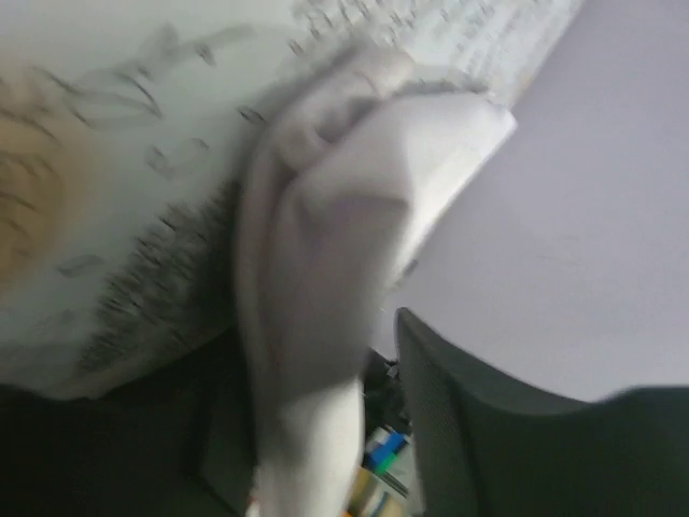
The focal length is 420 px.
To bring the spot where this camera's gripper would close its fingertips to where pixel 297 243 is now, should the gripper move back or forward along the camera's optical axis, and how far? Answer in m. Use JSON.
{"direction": "back", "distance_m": 0.060}

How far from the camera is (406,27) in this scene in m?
0.108

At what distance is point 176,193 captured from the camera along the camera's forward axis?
0.070 metres

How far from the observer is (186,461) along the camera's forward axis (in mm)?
65

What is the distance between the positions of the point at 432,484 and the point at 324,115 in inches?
3.15

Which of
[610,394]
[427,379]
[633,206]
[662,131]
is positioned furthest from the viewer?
[610,394]

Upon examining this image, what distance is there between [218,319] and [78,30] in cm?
8.8

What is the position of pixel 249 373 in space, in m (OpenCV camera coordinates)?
(-0.022, 0.027, 0.105)

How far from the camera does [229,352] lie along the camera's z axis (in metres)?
0.098

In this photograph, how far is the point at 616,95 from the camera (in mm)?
586

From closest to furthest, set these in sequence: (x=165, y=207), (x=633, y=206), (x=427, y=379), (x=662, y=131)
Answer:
(x=165, y=207), (x=427, y=379), (x=662, y=131), (x=633, y=206)

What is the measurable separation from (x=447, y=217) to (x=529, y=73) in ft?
1.043

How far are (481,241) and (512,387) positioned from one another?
0.722 meters

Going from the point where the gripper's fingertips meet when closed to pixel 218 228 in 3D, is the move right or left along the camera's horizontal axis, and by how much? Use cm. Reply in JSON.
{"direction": "left", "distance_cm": 2.3}

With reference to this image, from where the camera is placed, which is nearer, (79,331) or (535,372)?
(79,331)

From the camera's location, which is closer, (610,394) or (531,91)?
(531,91)

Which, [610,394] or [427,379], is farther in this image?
[610,394]

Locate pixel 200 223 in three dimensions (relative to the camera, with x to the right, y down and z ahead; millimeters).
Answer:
(-26, -8, 82)

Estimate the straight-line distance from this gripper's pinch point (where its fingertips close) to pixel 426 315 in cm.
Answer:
76.6

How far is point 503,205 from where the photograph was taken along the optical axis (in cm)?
71.6

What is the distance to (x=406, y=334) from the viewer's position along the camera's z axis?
0.118 meters

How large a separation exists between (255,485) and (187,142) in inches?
3.82

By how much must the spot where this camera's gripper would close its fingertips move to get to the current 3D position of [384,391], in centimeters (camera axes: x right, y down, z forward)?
(6.9, 16.2, 43.9)

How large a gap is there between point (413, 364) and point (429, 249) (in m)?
0.727

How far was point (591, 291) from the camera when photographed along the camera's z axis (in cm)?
70.5

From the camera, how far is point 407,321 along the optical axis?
0.124 metres

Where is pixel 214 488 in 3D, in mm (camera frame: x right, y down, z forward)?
(-23, 43, 80)
